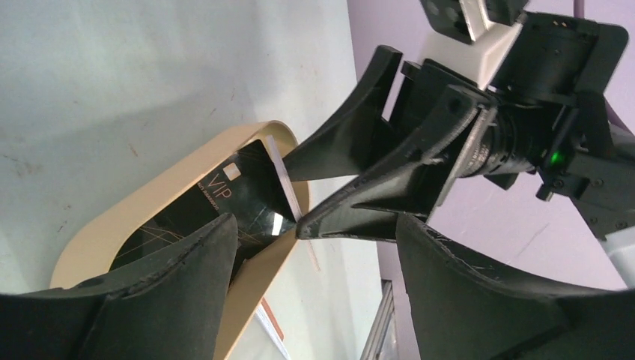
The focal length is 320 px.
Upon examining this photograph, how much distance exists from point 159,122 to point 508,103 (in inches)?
9.47

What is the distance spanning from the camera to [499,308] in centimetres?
6.4

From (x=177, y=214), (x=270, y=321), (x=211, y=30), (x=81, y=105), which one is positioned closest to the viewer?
(x=81, y=105)

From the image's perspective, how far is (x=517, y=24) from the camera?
0.176 meters

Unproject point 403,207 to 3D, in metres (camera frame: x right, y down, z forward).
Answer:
(0.053, 0.016, 0.203)

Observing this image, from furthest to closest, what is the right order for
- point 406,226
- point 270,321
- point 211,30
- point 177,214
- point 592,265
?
1. point 592,265
2. point 270,321
3. point 211,30
4. point 177,214
5. point 406,226

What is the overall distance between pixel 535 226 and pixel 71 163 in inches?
26.91

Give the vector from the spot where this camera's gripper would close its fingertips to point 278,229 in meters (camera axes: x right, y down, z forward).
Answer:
(-0.032, 0.022, 0.117)

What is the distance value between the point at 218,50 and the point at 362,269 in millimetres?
440

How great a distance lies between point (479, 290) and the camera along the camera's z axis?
0.236 ft

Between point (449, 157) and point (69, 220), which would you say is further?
point (449, 157)

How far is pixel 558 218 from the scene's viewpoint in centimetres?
56.9

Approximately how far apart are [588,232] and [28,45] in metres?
0.748

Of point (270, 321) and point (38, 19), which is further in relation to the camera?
point (270, 321)

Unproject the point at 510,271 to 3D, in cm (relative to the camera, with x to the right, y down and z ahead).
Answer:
(4.8, 2.3, 8.1)

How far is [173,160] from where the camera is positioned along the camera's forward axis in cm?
20.8

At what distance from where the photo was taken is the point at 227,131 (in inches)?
9.01

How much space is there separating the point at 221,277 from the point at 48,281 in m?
0.087

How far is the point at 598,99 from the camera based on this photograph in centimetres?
21.5

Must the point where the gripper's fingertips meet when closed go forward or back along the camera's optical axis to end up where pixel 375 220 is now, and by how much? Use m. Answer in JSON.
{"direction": "forward", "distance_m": 0.054}

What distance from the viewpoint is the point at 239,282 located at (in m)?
0.230

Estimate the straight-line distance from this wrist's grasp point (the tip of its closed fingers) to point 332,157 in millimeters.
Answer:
100

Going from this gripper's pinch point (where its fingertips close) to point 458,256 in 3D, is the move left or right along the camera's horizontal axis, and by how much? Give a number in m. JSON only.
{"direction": "right", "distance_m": 0.041}

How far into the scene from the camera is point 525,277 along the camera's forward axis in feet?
0.247

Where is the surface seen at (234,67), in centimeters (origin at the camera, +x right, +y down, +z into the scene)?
(-7.0, -9.4, 26.6)

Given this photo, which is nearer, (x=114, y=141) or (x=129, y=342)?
(x=129, y=342)

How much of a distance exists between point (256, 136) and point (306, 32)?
0.765ft
